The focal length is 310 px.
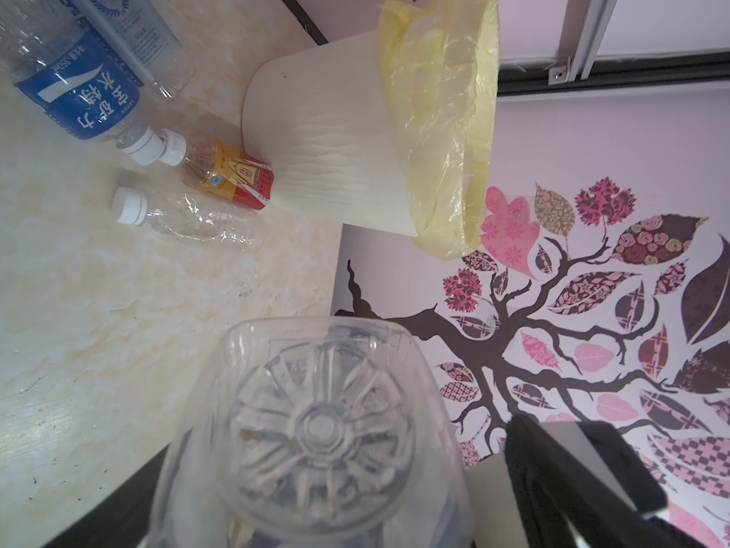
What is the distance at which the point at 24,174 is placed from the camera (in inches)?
9.19

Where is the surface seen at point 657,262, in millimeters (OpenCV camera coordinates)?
(490, -19, 518)

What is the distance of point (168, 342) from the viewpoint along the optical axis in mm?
364

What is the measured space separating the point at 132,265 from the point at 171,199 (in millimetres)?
78

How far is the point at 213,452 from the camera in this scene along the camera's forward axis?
0.252ft

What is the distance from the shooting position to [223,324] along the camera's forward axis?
0.432 metres

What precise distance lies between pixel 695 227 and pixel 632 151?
5.90 inches

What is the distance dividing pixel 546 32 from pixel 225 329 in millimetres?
683

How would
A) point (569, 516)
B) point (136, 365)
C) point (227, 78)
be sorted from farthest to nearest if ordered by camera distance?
point (227, 78), point (136, 365), point (569, 516)

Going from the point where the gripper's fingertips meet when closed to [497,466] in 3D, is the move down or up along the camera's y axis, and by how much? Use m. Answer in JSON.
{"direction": "down", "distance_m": 0.030}

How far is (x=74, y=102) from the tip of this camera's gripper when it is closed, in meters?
0.287

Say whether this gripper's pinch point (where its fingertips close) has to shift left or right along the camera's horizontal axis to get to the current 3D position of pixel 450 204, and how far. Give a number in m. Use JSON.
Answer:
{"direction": "right", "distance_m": 0.087}

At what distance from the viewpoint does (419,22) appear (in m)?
0.286

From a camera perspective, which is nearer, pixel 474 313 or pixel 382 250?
pixel 474 313

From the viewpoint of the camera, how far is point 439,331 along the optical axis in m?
0.668

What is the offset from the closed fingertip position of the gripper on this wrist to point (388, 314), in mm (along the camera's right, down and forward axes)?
(58, 39, 622)

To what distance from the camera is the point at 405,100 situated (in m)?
0.279

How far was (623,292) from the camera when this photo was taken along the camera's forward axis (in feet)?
1.762

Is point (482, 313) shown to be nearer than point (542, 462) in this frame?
No

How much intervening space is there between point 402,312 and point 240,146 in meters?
0.459

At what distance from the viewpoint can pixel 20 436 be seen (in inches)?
10.25

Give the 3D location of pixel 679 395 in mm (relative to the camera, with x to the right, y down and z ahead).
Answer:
(505, 182, 506)

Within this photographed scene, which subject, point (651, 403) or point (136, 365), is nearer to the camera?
point (136, 365)

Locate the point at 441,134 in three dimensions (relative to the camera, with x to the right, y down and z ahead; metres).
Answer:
(0.069, -0.117, 0.271)

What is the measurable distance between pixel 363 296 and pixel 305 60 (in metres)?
0.485

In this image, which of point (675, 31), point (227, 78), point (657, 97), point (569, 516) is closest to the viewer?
point (569, 516)

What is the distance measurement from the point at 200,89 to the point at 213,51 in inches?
1.90
